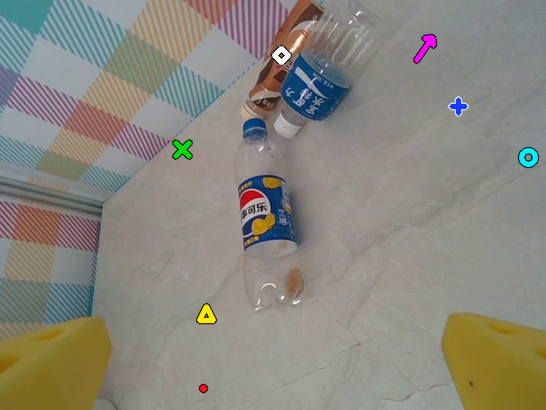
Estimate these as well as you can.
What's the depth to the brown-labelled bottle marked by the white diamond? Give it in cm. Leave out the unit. 39
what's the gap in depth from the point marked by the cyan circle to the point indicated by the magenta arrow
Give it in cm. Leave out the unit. 8
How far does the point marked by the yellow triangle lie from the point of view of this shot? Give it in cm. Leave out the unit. 45
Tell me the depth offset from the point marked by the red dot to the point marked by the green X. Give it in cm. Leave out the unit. 20
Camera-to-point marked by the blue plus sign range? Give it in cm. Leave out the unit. 29
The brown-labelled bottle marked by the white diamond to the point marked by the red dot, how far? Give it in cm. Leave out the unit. 42
